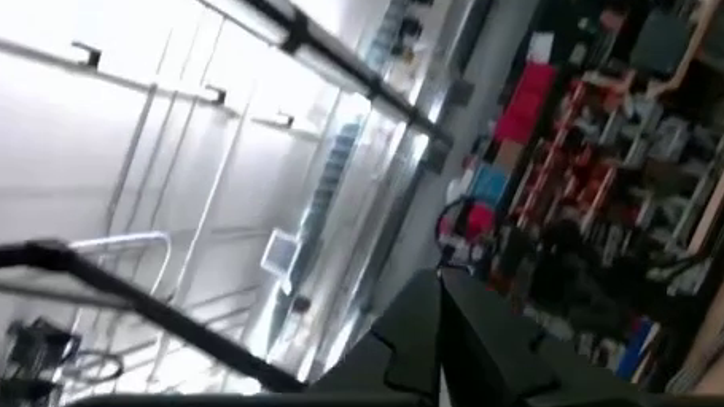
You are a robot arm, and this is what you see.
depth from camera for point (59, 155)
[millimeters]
Around 2338 millimeters.
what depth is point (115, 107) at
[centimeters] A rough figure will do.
Around 249 centimeters.
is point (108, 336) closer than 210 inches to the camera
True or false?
True.
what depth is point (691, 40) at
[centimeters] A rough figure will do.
Around 202 centimeters.
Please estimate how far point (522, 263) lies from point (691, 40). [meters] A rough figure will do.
Around 1.94 meters.
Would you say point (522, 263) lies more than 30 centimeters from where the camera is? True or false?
True.
